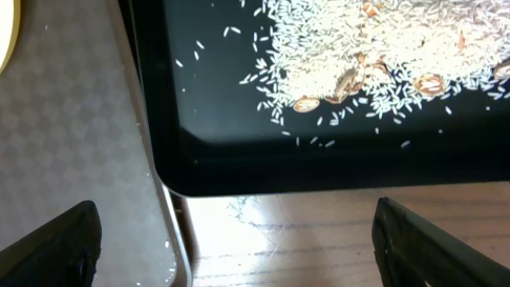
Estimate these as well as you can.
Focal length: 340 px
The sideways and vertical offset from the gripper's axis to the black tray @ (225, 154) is 0.4 cm left and 6.9 cm down.
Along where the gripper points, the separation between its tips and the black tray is 14.6 cm.
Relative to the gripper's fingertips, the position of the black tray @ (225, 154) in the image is higher.
